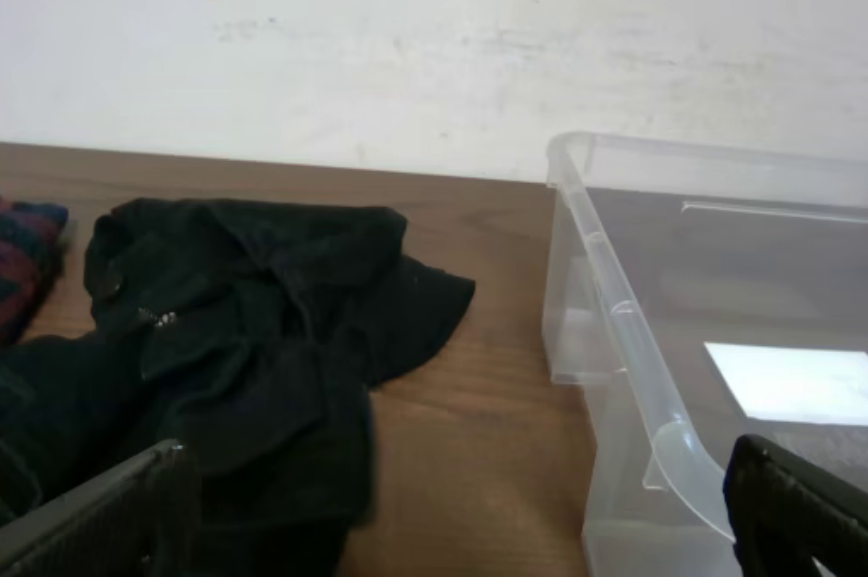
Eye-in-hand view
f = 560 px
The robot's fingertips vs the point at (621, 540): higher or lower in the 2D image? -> higher
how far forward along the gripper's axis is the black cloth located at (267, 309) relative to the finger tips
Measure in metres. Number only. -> 0.18
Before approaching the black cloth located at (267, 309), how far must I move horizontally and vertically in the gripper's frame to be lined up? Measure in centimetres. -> 10 to the left, 7 down
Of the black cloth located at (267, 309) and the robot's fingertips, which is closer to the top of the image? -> the black cloth located at (267, 309)
